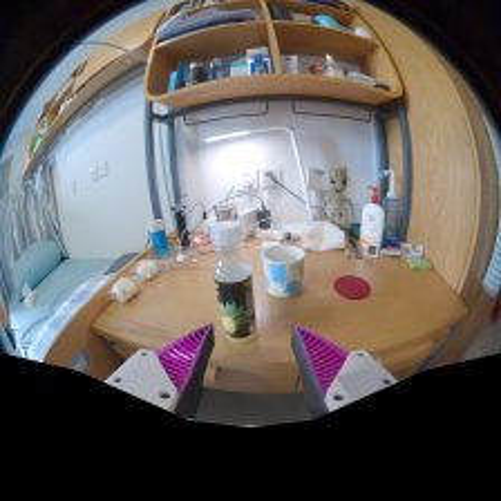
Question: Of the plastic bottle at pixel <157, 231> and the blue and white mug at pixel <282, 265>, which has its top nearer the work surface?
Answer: It's the blue and white mug.

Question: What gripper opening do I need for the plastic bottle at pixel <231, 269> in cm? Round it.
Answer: 5 cm wide.

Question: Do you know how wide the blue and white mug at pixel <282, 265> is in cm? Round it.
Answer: The blue and white mug at pixel <282, 265>: about 7 cm.

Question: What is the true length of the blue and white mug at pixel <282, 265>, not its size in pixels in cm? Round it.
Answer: It measures roughly 11 cm.

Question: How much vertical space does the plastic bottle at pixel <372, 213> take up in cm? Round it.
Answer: Its top is 17 cm up.

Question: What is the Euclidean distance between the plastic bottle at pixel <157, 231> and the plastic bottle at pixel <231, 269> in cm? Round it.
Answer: Looks like 43 cm.

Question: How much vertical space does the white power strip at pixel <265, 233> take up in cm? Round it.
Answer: It's 4 cm tall.

